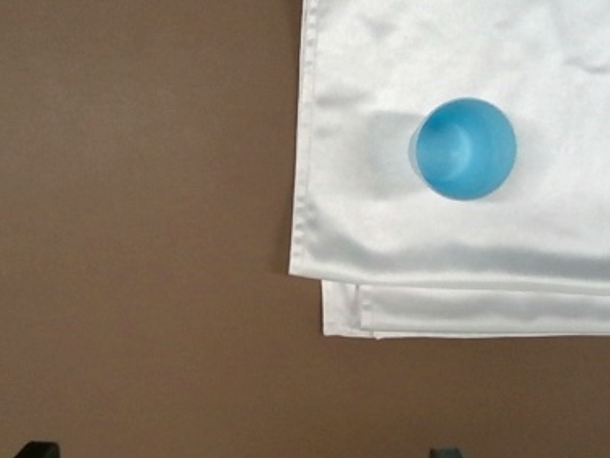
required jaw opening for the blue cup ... 7.5 centimetres.
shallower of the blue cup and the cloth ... The blue cup.
